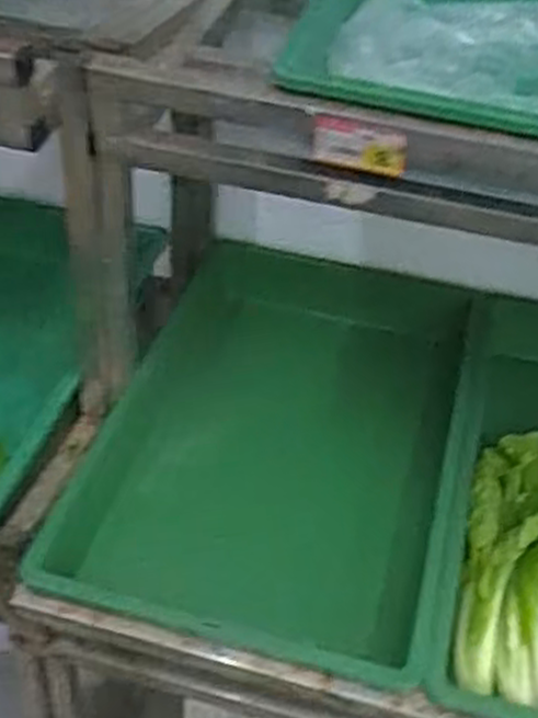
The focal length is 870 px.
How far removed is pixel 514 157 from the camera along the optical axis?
674 mm

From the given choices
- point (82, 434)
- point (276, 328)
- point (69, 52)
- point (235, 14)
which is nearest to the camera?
point (69, 52)

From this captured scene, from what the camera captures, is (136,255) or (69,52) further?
(136,255)

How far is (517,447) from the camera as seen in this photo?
95.1cm

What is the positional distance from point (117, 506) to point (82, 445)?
8.4 cm

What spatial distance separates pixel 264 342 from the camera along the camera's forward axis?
1279 millimetres

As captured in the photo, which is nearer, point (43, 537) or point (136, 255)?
point (43, 537)

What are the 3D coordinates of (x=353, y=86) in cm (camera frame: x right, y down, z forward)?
(6.8, -22.0, 70.8)

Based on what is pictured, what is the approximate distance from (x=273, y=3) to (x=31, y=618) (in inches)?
32.52

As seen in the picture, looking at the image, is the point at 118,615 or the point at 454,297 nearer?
the point at 118,615

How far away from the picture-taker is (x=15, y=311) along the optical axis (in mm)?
1286

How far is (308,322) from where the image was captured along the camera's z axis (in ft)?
4.198

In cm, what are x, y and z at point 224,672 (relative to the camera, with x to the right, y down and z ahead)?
(-3.9, 27.5, 75.9)

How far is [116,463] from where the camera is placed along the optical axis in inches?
40.19

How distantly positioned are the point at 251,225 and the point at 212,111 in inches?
24.22

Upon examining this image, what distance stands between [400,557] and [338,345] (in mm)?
368

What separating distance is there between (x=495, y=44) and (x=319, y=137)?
1.154ft

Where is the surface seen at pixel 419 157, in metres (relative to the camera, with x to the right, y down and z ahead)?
(0.120, -0.161, 0.697)

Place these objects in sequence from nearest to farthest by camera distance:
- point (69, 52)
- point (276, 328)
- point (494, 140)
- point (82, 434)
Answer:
point (494, 140) → point (69, 52) → point (82, 434) → point (276, 328)

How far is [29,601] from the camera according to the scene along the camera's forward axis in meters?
0.782

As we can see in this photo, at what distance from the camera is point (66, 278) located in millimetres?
1289

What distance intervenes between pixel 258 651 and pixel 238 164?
0.423 meters

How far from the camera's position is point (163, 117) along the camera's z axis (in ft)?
2.658
